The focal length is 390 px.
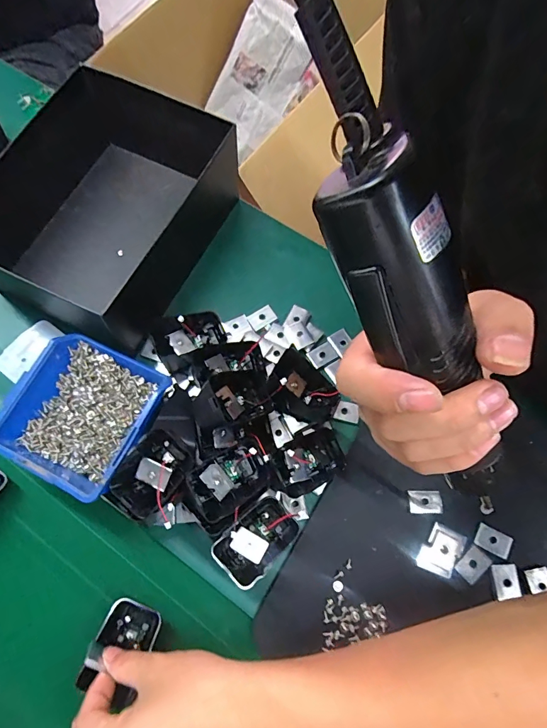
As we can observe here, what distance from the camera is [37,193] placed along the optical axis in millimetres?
428

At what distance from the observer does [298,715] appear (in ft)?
0.61

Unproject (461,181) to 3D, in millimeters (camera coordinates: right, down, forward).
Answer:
(112, -106, 274)

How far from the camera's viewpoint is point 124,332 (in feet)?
1.29

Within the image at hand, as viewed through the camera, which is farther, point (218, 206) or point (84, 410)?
point (218, 206)

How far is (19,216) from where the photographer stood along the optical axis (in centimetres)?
42.0

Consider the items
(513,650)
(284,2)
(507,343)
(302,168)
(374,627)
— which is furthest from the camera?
(284,2)

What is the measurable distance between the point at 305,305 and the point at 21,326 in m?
0.30

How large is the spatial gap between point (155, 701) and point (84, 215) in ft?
1.56

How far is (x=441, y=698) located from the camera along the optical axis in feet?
0.61

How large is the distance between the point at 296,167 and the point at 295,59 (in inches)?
18.10

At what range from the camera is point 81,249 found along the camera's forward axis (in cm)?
43.9

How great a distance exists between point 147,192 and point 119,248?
3.33 inches

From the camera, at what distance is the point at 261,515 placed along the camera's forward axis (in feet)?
1.04

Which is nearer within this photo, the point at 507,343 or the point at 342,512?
the point at 507,343

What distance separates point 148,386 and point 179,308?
108 millimetres

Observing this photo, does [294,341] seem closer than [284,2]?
Yes

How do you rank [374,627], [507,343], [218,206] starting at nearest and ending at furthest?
[507,343] < [374,627] < [218,206]

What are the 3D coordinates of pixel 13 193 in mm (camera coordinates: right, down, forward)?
(-265, -166, 404)

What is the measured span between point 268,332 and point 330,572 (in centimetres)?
23.5

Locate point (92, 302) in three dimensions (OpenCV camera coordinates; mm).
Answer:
(-192, -58, 407)

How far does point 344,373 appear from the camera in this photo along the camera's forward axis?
0.594ft

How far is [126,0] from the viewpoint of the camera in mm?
1858
